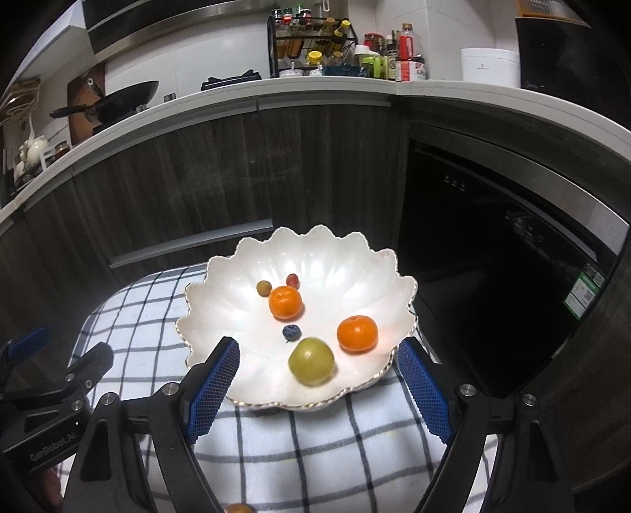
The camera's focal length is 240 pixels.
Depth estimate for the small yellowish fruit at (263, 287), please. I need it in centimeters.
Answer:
35.3
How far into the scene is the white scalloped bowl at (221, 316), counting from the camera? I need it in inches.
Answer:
12.3
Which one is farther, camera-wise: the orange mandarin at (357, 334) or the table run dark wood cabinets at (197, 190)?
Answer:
table run dark wood cabinets
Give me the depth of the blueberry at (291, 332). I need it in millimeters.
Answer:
289
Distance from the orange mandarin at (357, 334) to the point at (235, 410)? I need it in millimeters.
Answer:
162
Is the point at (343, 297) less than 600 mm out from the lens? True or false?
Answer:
True.
